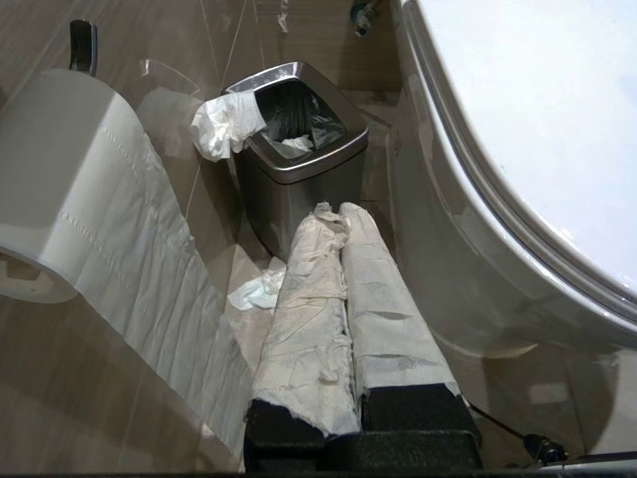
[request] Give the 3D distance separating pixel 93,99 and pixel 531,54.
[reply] around 45.4 cm
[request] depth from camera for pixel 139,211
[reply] around 23.2 cm
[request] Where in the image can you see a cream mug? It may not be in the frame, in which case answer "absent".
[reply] absent
